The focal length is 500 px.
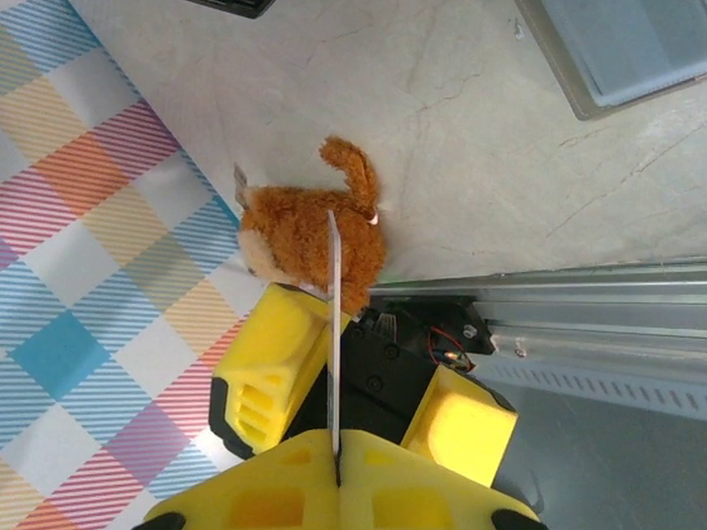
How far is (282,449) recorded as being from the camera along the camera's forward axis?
0.080 m

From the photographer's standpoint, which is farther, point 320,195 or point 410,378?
point 320,195

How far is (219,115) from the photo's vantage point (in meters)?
0.555

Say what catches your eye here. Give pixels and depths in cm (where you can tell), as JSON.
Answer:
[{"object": "card", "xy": [334, 344]}, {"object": "holder", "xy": [638, 28], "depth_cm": 23.3}]

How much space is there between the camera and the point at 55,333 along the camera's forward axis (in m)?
0.630

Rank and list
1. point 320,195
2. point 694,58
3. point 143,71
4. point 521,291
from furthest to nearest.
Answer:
point 143,71 → point 320,195 → point 521,291 → point 694,58

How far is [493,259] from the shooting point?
412 millimetres

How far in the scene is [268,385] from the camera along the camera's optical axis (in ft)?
0.459

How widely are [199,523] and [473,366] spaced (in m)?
0.510

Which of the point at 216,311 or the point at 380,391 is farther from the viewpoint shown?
the point at 216,311

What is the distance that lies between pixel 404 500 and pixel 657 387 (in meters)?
0.389

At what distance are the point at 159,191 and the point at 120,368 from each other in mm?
259

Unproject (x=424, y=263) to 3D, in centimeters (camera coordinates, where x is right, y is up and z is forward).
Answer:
(6.7, 0.1, 47.9)

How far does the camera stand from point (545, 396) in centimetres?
49.1

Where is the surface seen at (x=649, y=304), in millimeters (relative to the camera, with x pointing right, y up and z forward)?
(196, -26, 337)

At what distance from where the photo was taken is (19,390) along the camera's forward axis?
603 millimetres

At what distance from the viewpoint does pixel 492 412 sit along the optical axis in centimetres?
13.0
